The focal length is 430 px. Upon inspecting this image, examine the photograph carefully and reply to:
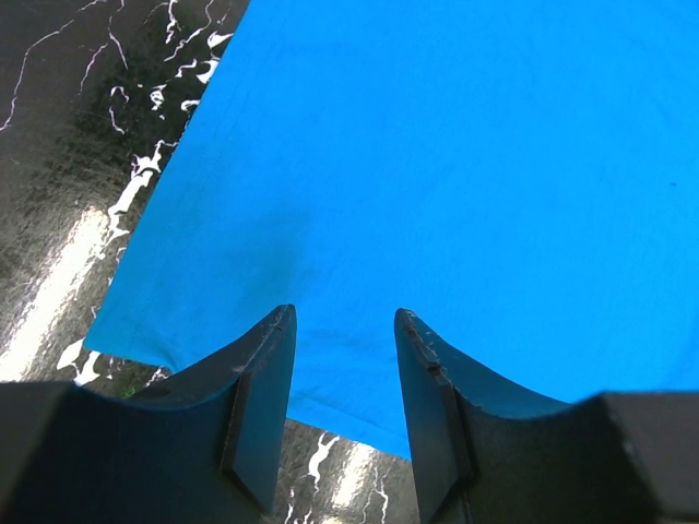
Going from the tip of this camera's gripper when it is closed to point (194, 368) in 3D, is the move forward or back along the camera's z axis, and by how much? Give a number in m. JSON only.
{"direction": "back", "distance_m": 0.059}

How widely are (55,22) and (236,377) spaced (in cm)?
21.3

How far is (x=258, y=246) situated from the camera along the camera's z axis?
0.236 meters

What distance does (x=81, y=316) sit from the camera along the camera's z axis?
0.680 feet

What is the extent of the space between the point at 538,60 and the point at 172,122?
0.255m

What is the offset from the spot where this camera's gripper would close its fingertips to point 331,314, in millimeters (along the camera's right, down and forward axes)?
(-10, 10, 105)

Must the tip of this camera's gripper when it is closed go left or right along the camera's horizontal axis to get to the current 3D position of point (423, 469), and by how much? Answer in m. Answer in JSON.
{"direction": "right", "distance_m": 0.019}

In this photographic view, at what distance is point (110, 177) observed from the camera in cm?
21.0

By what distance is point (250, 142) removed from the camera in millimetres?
231

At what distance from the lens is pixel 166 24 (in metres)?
0.216

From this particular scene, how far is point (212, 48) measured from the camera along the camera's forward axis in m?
0.224

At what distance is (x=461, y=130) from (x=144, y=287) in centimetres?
21.6

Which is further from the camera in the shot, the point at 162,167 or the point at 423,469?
the point at 162,167

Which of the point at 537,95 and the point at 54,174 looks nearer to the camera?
the point at 54,174

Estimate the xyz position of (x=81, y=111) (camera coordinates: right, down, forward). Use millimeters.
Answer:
(-131, -75, 204)

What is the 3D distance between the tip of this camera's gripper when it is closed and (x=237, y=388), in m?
0.071

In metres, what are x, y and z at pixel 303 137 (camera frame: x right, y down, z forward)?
(-0.027, -0.073, 0.242)

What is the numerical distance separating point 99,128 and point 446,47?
0.211 m

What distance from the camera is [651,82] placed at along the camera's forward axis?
0.350m

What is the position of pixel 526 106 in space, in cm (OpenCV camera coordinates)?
(12.6, -11.4, 30.2)

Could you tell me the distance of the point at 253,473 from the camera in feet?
0.303

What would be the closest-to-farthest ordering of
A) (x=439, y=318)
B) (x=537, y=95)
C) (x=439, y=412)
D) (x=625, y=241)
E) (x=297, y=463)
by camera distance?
(x=439, y=412) → (x=297, y=463) → (x=439, y=318) → (x=537, y=95) → (x=625, y=241)

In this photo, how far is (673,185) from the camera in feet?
1.199

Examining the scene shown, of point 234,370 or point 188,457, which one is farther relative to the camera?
point 234,370

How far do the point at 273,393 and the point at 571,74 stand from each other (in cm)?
32.9

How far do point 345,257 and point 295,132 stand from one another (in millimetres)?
77

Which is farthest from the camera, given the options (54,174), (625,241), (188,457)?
(625,241)
